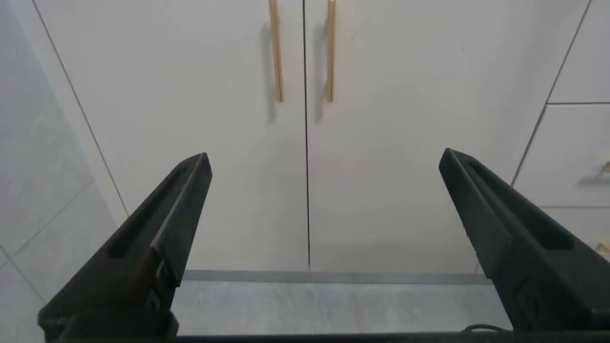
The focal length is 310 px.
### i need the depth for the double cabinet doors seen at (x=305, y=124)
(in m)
0.548 metres

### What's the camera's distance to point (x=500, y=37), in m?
0.458 metres

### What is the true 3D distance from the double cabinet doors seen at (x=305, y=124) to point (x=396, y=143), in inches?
6.7 inches

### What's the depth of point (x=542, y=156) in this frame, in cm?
56.6 centimetres

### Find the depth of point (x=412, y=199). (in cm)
63.2 centimetres

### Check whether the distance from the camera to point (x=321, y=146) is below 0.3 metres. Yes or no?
no

